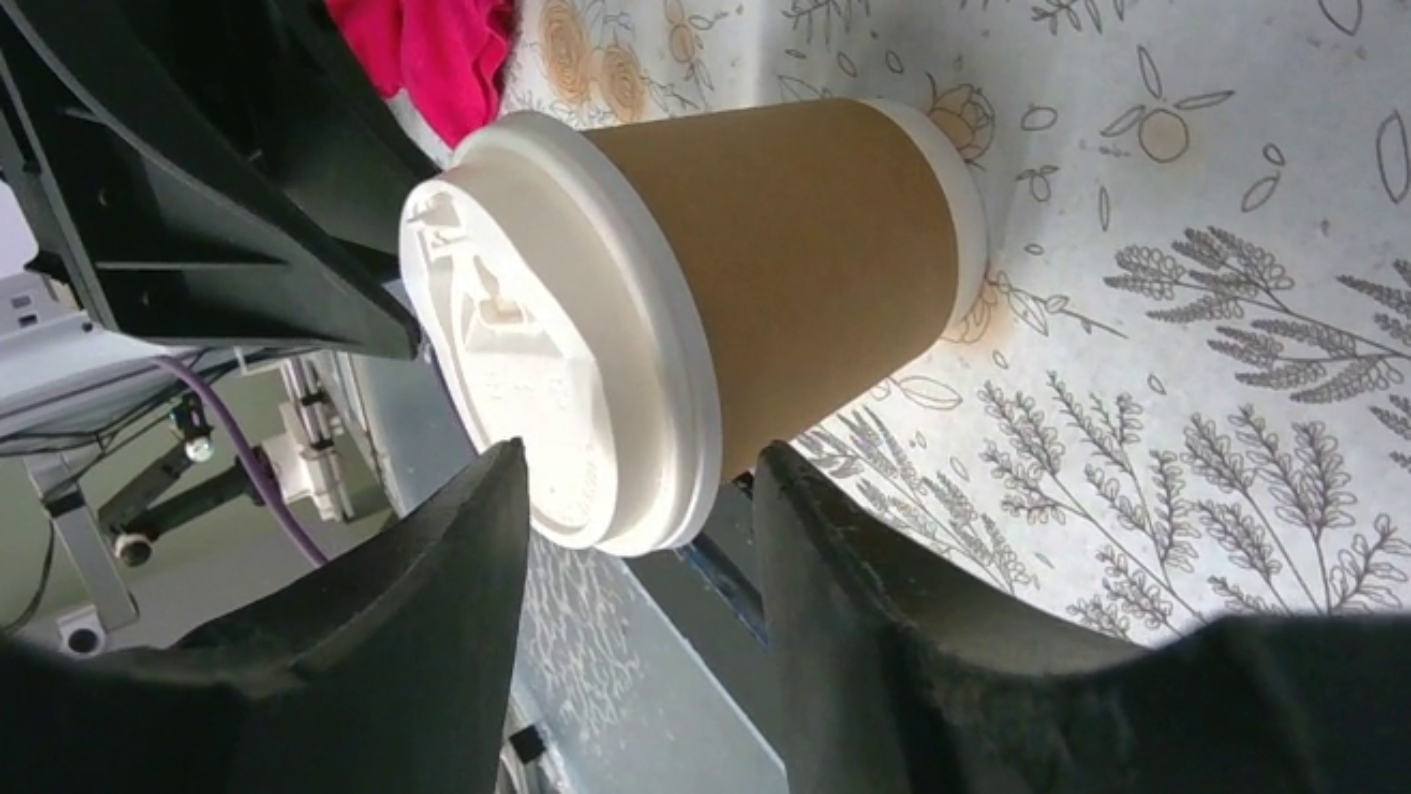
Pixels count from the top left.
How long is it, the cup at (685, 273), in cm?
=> 11.6 centimetres
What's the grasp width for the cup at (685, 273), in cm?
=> 7.1 centimetres
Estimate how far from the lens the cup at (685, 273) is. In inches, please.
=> 6.1 inches
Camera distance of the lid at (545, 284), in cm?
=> 15.0 centimetres
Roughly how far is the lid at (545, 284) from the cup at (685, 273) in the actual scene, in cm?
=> 2.3 centimetres
